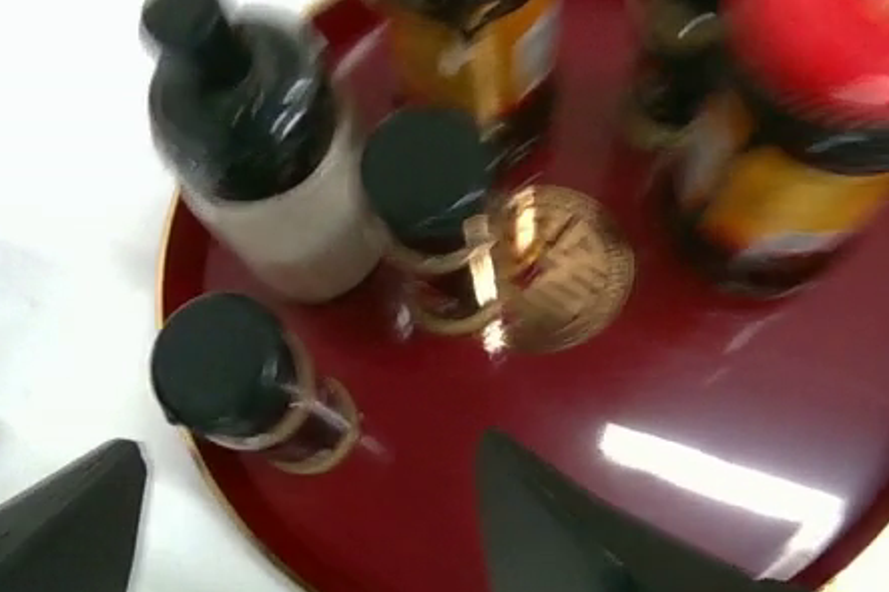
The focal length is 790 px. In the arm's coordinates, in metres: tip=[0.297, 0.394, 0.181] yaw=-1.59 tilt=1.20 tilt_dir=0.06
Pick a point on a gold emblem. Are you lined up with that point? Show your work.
Gold emblem: at (564, 263)
Spot straight below the gripper: (414, 534)
Offset right in the picture: about 0.065 m
Offset up in the picture: about 0.102 m
Picture right, in the arm's axes = (cos(yaw), sin(yaw)) = (cos(-1.59), sin(-1.59)) = (-0.019, -1.000)
Picture up, in the arm's axes = (-sin(yaw), cos(yaw)) = (1.000, -0.019)
Move = offset right * picture right + offset up * picture up = 0.065 * (-0.019, -1.000) + 0.102 * (1.000, -0.019) = (0.101, -0.067) m
Goal = tip + move = (0.297, 0.394) + (0.101, -0.067) = (0.398, 0.327) m
Distance to move = sqrt(0.101^2 + (-0.067)^2) = 0.121 m
Lined up (within 0.02 m)? 0.121 >= 0.02, so no
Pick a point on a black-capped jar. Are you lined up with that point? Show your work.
Black-capped jar: at (235, 380)
Spot straight below the gripper: (414, 534)
Offset right in the picture: about -0.034 m
Offset up in the picture: about 0.032 m
Picture right, in the arm's axes = (cos(yaw), sin(yaw)) = (cos(-1.59), sin(-1.59)) = (-0.019, -1.000)
Picture up, in the arm's axes = (-sin(yaw), cos(yaw)) = (1.000, -0.019)
Move = offset right * picture right + offset up * picture up = -0.034 * (-0.019, -1.000) + 0.032 * (1.000, -0.019) = (0.033, 0.033) m
Goal = tip + move = (0.297, 0.394) + (0.033, 0.033) = (0.330, 0.427) m
Distance to move = sqrt(0.033^2 + 0.033^2) = 0.047 m
Lined up (within 0.02 m)? 0.047 >= 0.02, so no
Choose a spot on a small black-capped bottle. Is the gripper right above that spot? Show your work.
Small black-capped bottle: at (426, 175)
Spot straight below the gripper: (414, 534)
Offset right in the picture: about 0.021 m
Offset up in the picture: about 0.086 m
Picture right, in the arm's axes = (cos(yaw), sin(yaw)) = (cos(-1.59), sin(-1.59)) = (-0.019, -1.000)
Picture up, in the arm's axes = (-sin(yaw), cos(yaw)) = (1.000, -0.019)
Move = offset right * picture right + offset up * picture up = 0.021 * (-0.019, -1.000) + 0.086 * (1.000, -0.019) = (0.086, -0.023) m
Goal = tip + move = (0.297, 0.394) + (0.086, -0.023) = (0.383, 0.371) m
Distance to move = sqrt(0.086^2 + (-0.023)^2) = 0.089 m
Lined up (within 0.02 m)? 0.089 >= 0.02, so no
